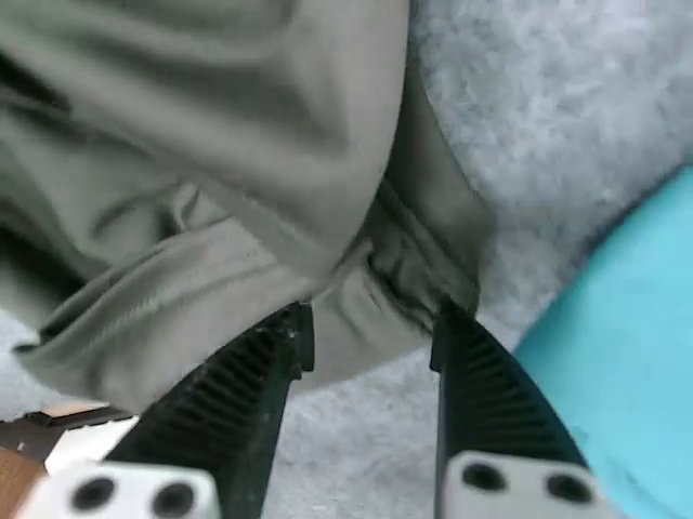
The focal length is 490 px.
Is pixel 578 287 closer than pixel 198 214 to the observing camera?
Yes

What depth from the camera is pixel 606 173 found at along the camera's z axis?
0.135m

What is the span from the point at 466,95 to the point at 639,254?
0.188ft

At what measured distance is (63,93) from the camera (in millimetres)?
132

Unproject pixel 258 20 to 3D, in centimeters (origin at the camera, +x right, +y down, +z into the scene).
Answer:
(-2.0, -5.7, 12.0)

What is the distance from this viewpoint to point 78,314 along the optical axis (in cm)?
15.5

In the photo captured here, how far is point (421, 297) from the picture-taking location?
0.151 metres

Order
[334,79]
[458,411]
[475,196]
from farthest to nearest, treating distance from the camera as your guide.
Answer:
[475,196] > [334,79] > [458,411]

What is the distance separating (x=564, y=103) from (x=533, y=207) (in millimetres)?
31

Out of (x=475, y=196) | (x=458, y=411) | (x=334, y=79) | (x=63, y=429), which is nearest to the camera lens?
(x=458, y=411)

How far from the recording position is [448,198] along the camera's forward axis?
0.463 feet

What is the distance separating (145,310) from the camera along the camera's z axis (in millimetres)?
159

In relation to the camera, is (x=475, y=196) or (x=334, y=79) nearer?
(x=334, y=79)

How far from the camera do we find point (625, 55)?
0.388 feet

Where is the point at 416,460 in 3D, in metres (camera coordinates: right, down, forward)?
(0.034, 0.094, 0.223)

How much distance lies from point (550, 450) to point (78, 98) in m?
0.138

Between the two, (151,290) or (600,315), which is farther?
(151,290)

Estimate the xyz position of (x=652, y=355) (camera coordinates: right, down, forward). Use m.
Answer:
(0.074, 0.024, 0.117)

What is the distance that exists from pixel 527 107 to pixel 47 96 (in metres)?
0.129

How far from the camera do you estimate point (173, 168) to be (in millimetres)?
143

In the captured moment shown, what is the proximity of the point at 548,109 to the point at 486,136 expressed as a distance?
0.053ft

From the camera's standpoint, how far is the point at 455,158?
0.138 meters

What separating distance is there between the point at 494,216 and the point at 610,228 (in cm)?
3.3
